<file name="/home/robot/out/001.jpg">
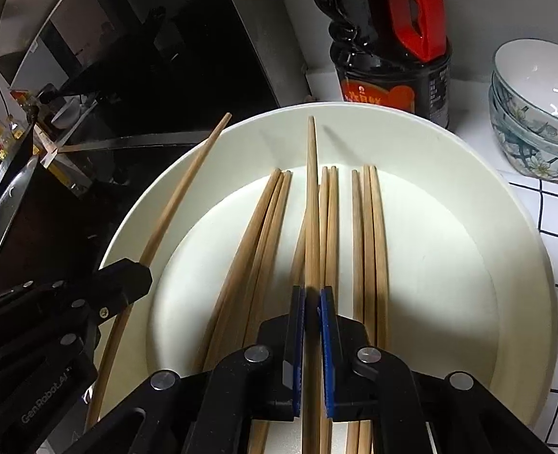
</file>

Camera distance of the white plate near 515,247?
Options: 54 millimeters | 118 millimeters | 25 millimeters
118 millimeters

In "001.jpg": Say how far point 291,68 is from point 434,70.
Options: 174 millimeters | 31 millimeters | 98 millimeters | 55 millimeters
174 millimeters

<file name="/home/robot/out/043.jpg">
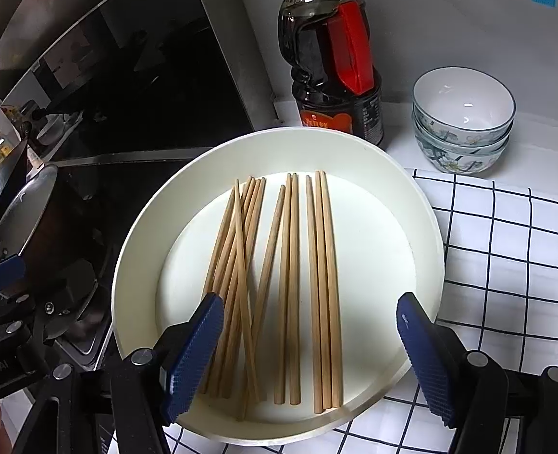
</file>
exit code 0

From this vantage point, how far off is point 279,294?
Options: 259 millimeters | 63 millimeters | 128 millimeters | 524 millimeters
259 millimeters

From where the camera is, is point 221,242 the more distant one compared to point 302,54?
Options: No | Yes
Yes

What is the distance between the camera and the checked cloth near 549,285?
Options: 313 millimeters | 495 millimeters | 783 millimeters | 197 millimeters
197 millimeters

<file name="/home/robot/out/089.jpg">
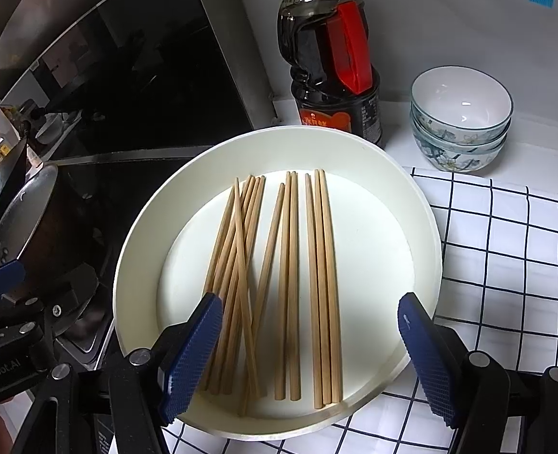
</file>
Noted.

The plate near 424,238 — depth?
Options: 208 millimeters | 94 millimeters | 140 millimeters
208 millimeters

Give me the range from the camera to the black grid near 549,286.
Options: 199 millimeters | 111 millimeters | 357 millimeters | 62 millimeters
199 millimeters

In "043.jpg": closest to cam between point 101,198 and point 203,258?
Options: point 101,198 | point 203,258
point 203,258

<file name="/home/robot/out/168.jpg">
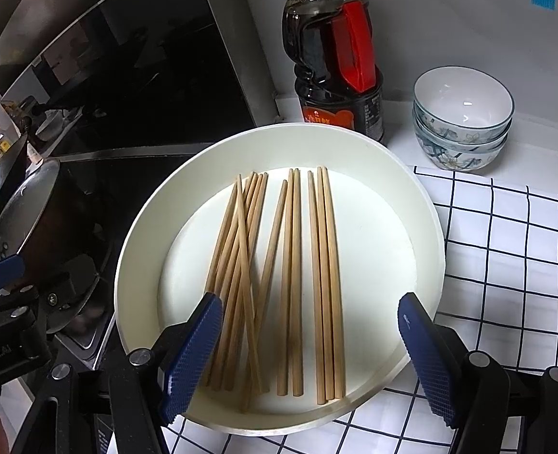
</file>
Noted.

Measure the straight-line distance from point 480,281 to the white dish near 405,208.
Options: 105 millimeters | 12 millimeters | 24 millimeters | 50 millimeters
105 millimeters

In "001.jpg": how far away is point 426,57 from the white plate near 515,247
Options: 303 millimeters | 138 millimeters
138 millimeters

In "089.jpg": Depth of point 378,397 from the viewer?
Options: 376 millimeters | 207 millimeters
207 millimeters

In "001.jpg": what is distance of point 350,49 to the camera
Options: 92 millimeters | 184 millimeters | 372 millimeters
184 millimeters

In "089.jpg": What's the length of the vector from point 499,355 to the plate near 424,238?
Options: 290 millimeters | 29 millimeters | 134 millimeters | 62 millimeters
134 millimeters

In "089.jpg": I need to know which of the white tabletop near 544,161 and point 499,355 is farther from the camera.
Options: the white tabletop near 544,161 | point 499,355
the white tabletop near 544,161

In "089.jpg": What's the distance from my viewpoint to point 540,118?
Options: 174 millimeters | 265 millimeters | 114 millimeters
265 millimeters

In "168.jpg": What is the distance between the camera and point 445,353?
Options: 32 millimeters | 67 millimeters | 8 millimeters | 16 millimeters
67 millimeters

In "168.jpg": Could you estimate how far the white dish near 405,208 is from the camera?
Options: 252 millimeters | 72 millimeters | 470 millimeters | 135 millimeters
252 millimeters

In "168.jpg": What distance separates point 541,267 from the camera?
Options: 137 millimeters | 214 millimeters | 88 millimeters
214 millimeters

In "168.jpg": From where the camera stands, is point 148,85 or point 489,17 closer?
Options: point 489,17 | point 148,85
point 489,17

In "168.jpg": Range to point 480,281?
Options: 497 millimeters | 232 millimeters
232 millimeters

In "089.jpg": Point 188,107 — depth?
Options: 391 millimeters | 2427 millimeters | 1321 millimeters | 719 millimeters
391 millimeters

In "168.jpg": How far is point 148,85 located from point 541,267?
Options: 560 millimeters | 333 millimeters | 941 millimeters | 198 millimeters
560 millimeters

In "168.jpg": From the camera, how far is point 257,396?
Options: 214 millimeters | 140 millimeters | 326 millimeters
214 millimeters

